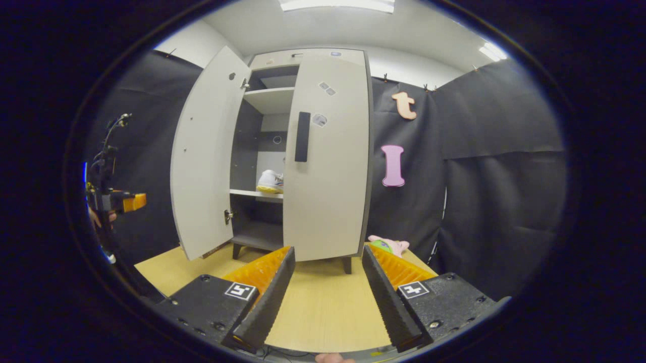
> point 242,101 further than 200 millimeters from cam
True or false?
true
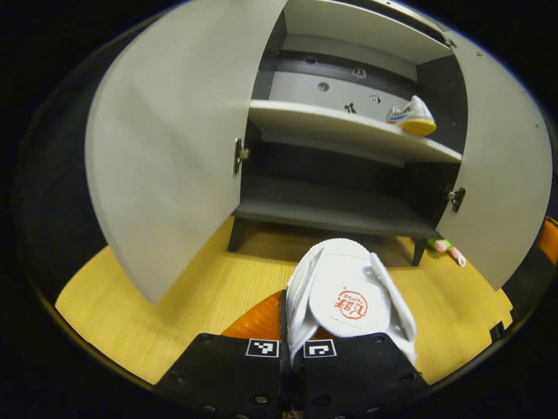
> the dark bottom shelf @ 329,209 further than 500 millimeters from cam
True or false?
false
